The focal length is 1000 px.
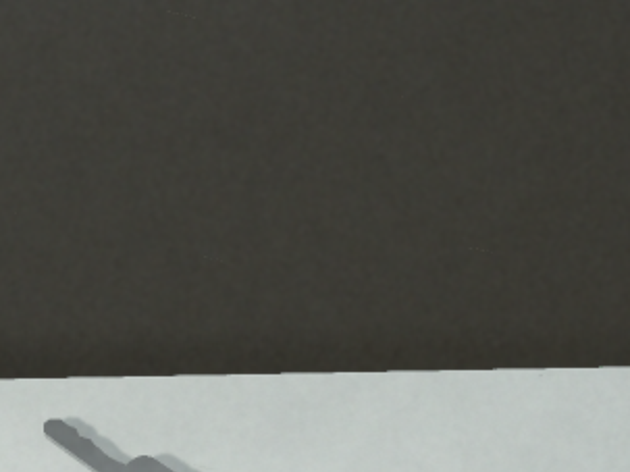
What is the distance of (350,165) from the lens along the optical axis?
0.555 m

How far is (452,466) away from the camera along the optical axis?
0.282 metres

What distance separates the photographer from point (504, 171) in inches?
22.00

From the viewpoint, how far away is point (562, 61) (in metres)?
0.519

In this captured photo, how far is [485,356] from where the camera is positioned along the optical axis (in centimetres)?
64.5

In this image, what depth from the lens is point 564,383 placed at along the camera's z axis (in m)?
0.306

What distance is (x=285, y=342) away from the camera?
2.090 feet
